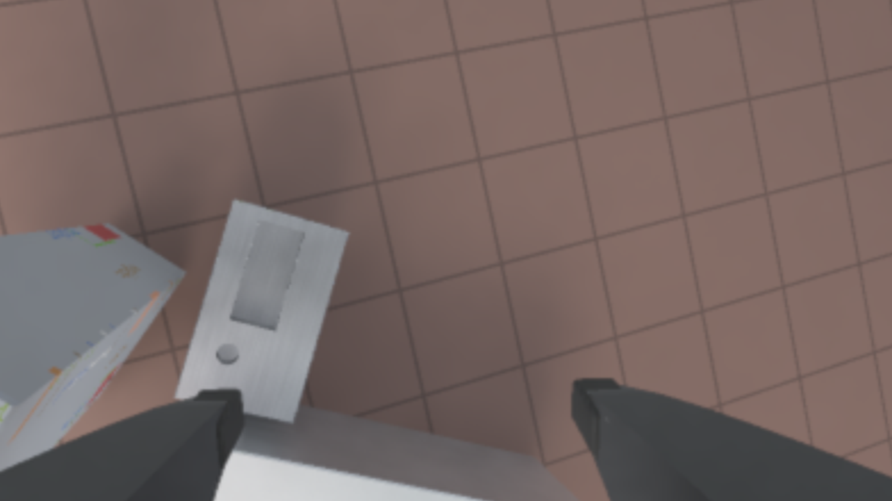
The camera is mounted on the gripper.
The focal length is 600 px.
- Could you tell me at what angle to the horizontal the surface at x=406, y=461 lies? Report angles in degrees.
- 90 deg
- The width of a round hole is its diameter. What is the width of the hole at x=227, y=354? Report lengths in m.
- 0.01m
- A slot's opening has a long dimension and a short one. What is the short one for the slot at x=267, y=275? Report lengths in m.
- 0.02m
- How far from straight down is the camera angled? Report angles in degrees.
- 17 deg
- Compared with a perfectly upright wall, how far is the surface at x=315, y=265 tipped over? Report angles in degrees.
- 90 deg
